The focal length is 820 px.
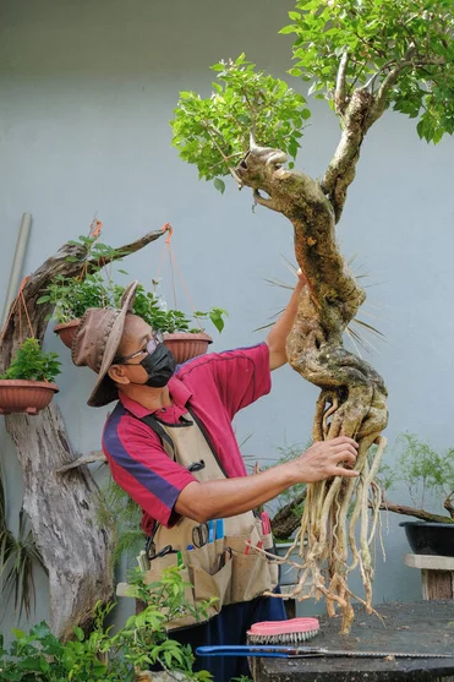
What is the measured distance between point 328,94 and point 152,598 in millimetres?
1384

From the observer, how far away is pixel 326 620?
2.07 m

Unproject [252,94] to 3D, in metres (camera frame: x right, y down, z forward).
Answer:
(0.07, -0.64, 2.12)

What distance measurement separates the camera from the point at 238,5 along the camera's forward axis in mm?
4271

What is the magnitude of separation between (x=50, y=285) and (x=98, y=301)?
23 centimetres

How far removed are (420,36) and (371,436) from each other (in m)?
0.96

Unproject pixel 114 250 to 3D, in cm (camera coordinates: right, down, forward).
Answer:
(-50, -40, 364)

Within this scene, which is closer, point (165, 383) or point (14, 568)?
point (165, 383)

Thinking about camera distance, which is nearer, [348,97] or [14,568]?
[348,97]

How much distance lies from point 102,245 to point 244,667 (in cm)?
197

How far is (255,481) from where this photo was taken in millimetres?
1851

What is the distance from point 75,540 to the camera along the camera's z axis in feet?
11.9

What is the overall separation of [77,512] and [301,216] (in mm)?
2218

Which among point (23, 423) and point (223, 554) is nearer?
point (223, 554)

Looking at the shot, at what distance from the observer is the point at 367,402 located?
201cm

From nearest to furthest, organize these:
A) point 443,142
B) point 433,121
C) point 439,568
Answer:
point 433,121 < point 439,568 < point 443,142

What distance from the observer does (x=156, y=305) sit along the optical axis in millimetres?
3562

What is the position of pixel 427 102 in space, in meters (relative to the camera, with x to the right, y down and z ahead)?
(0.51, -0.60, 2.07)

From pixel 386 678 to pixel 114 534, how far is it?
7.70 ft

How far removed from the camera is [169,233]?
3573mm

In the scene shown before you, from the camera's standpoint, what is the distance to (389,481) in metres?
3.45

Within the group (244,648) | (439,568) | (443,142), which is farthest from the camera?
(443,142)

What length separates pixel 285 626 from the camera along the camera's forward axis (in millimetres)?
1746
